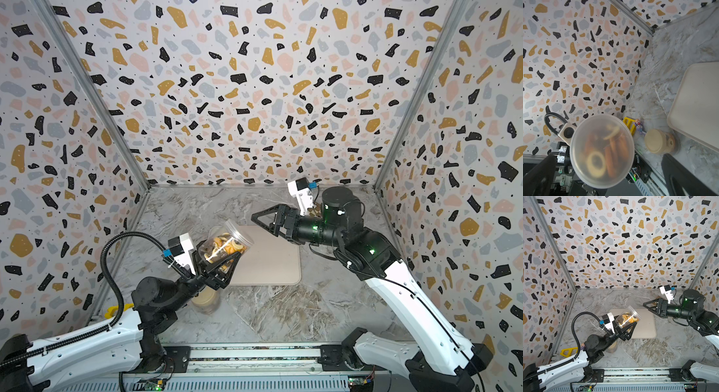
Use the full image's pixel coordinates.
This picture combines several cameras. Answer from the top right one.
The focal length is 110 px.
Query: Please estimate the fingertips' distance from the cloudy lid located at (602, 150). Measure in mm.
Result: I estimate 50 millimeters.
